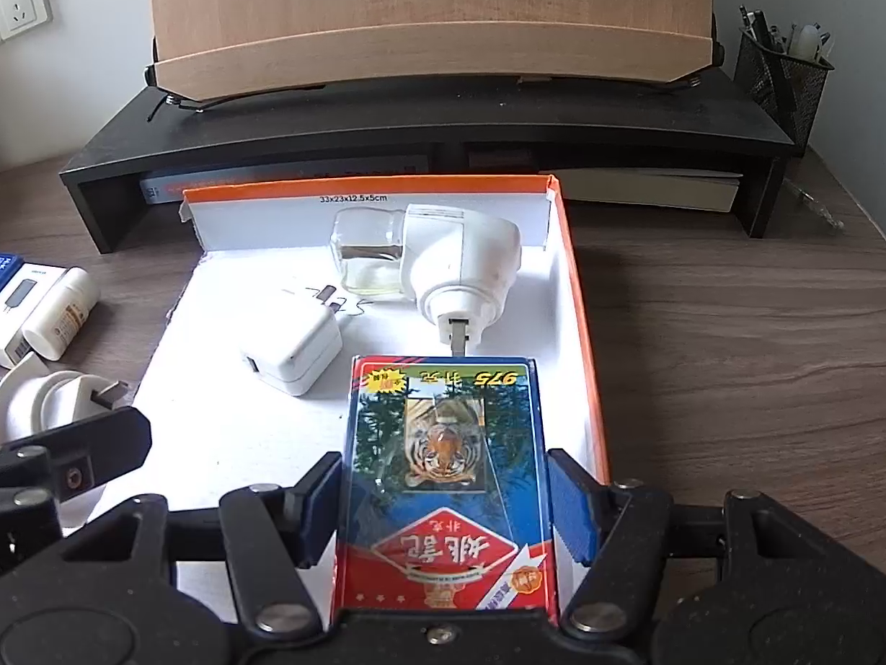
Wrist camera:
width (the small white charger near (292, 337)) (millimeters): 49
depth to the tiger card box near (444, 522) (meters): 0.123
